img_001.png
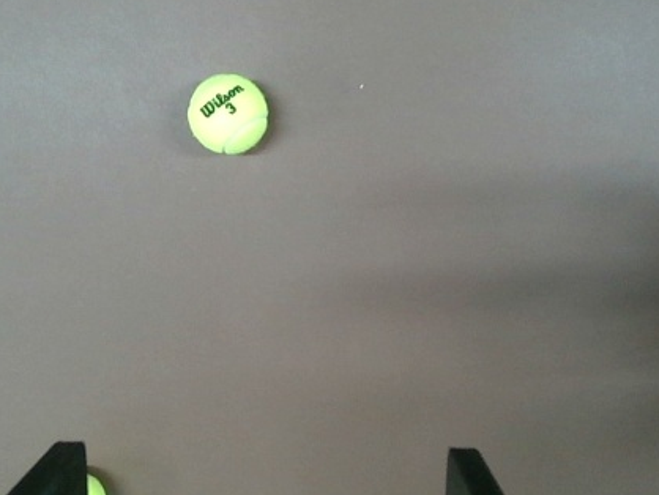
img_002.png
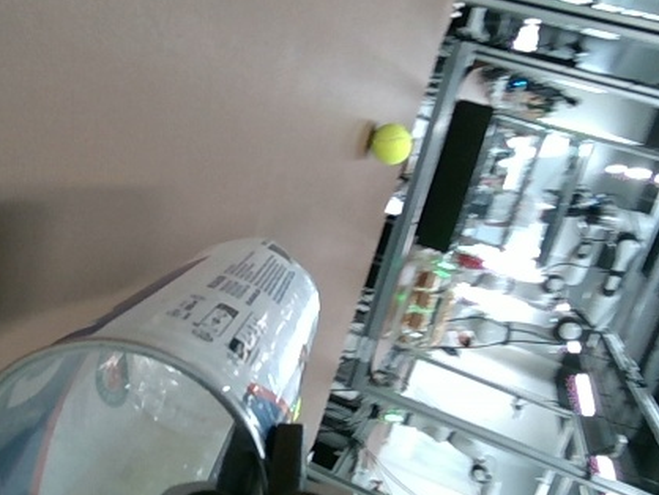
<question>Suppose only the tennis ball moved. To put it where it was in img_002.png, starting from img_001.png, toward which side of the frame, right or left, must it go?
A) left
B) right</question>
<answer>B</answer>
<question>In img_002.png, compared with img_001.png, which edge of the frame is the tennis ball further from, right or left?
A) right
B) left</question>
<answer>B</answer>
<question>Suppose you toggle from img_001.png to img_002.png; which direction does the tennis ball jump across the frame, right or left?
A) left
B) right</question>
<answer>B</answer>
